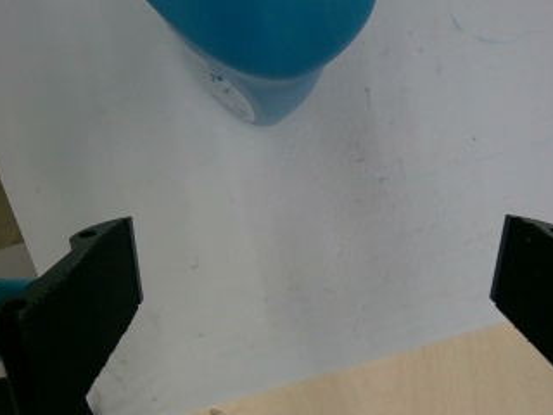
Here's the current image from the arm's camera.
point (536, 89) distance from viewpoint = 24.9 cm
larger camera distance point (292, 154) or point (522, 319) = point (292, 154)
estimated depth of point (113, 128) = 22.9 cm
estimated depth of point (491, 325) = 27.1 cm
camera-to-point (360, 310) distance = 26.0 cm
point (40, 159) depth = 22.8 cm
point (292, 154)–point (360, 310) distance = 11.7 cm
